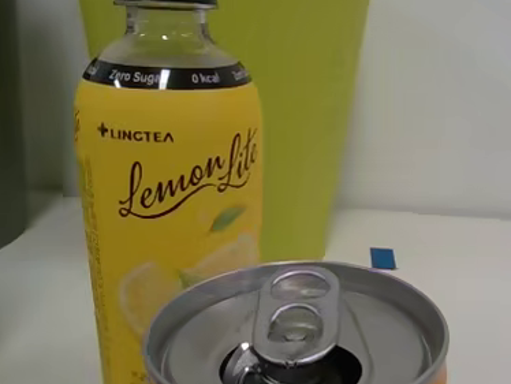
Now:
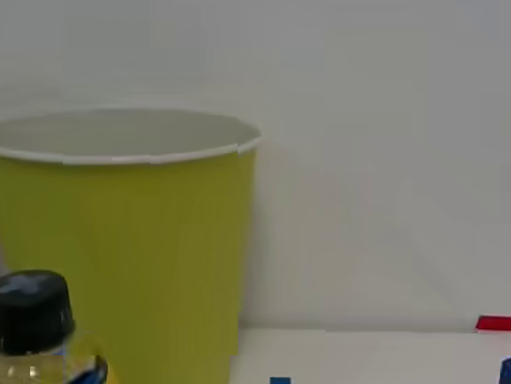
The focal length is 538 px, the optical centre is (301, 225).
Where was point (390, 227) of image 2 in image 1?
[505, 93]
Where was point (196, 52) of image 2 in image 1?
out of view
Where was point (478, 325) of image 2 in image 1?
out of view
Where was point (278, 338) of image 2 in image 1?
[373, 217]
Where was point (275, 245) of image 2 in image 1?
[374, 111]
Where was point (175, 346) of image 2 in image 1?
[281, 175]
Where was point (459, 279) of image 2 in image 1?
out of view
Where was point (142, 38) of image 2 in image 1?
out of view
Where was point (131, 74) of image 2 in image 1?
out of view
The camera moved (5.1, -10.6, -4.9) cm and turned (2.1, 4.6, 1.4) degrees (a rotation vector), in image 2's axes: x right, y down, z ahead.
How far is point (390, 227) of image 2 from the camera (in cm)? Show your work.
Match in image 1: (505, 93)
Lens distortion: small
With the camera's turn undone = (505, 93) rotated by (-2.1, -4.6, -1.4) degrees = (453, 113)
Shift in y = 113 - 227 = -114 px
Pixels from centre = 113 - 225 = -112 px
Depth = (focal length * move down - pixels from centre * move ahead) / shift = (538 * (-10.6) - (-112) * (-4.9)) / (-114) = (-5702.8 - 548.8) / (-114) = -6251.6 / (-114) = 54.8 cm
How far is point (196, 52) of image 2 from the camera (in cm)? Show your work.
Match in image 1: out of view, so can't triangulate
Depth ≈ 45.9 cm
